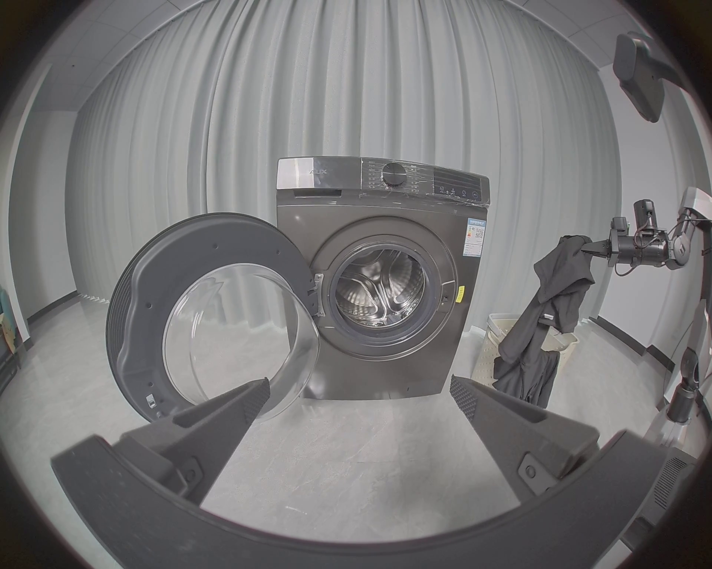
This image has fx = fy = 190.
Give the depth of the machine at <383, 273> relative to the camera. About 817 millimetres.
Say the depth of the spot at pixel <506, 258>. It's roughly 997 millimetres from the lens.
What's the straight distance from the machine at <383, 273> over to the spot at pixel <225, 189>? Estimated: 970 millimetres.
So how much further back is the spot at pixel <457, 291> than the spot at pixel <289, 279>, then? 146 millimetres behind.
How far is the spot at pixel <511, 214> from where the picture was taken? Somewhere near 917 millimetres.
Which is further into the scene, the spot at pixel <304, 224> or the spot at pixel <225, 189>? The spot at pixel <225, 189> is further.
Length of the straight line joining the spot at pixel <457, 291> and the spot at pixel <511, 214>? Roughly 834 millimetres.
